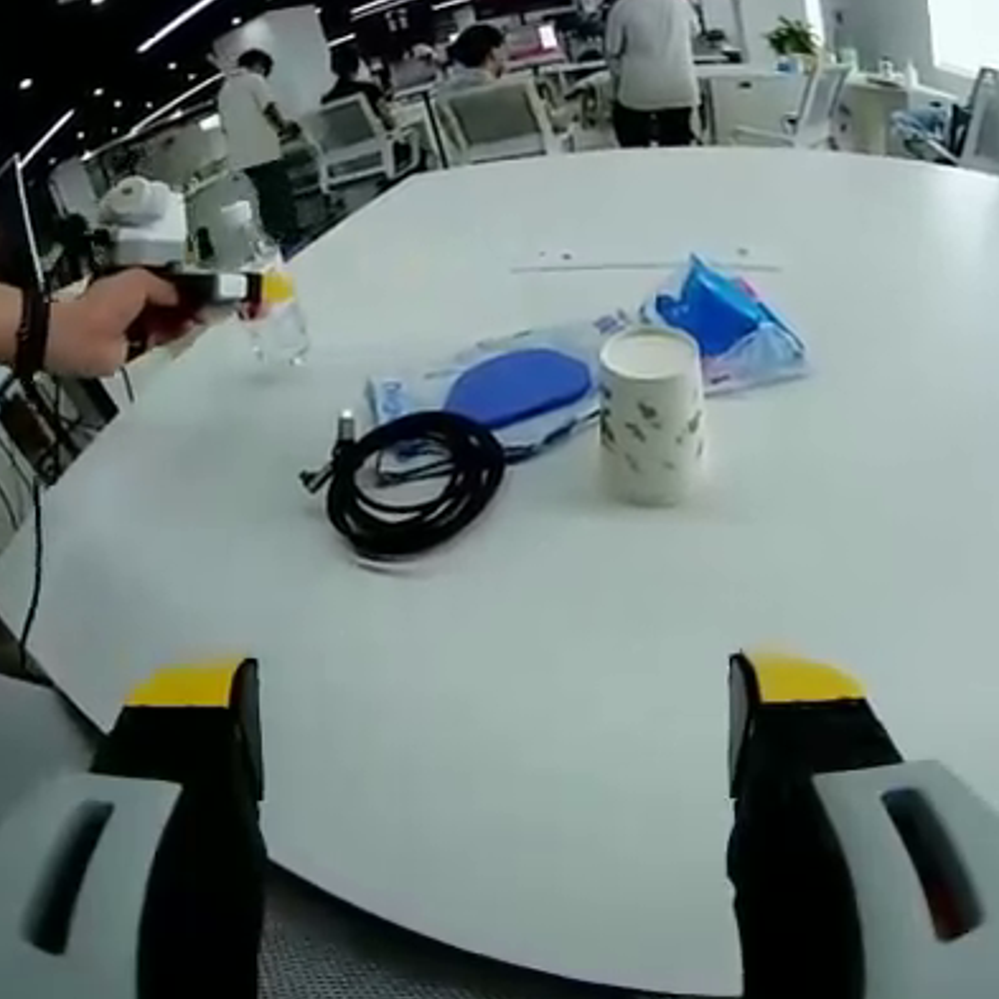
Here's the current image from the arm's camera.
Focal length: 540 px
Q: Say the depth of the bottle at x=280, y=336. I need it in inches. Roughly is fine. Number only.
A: 19
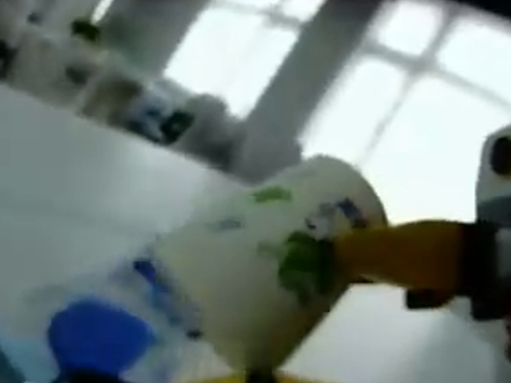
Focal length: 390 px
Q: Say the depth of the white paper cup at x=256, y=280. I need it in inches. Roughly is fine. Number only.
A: 4
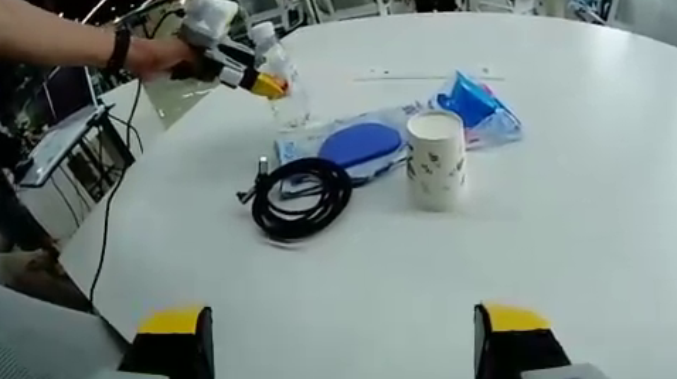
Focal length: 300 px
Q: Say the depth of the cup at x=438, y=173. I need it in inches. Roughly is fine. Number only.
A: 10
